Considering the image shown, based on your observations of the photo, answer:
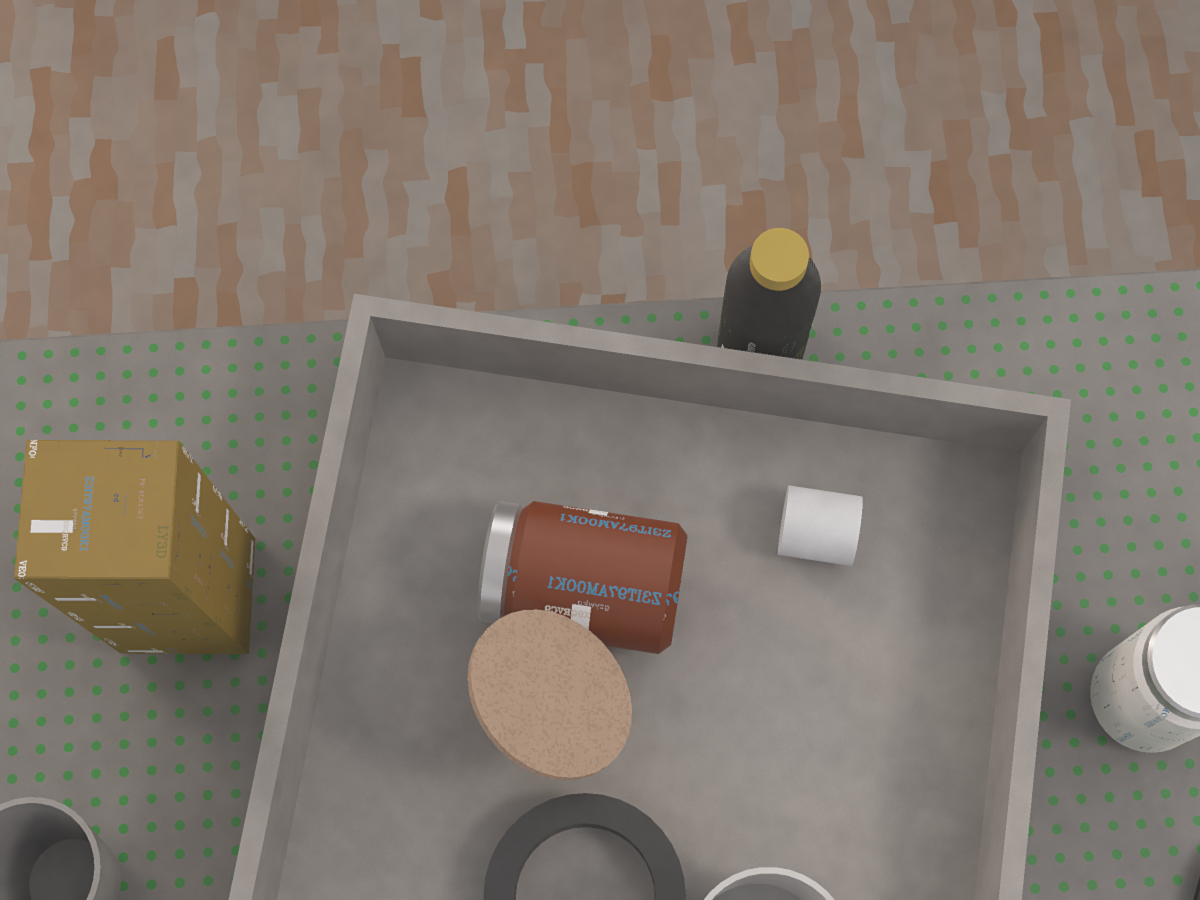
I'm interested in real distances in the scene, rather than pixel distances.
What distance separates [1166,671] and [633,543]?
0.925 feet

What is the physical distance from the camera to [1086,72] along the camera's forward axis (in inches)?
86.95

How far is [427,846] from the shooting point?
1.075 metres

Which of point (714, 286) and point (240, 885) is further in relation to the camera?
point (714, 286)

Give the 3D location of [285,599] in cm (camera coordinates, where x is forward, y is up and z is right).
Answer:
(111.7, -8.6, -18.0)

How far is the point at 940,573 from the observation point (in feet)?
3.655

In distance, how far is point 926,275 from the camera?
214.3 cm

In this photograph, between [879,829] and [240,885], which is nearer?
[240,885]

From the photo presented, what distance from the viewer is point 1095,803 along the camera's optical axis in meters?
1.080

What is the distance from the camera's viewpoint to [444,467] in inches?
44.66

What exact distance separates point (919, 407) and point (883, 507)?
7.1cm

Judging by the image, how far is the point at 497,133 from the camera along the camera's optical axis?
7.203ft

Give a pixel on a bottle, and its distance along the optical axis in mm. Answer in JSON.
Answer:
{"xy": [770, 297], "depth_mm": 1031}

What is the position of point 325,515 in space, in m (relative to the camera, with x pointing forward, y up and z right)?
(1.053, -0.035, -0.148)

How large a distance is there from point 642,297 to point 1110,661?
1143mm

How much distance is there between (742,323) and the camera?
105.8cm

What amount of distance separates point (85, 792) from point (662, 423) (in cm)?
38.8

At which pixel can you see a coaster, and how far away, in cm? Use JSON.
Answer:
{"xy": [549, 695], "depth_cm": 101.6}

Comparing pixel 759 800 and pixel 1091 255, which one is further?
pixel 1091 255
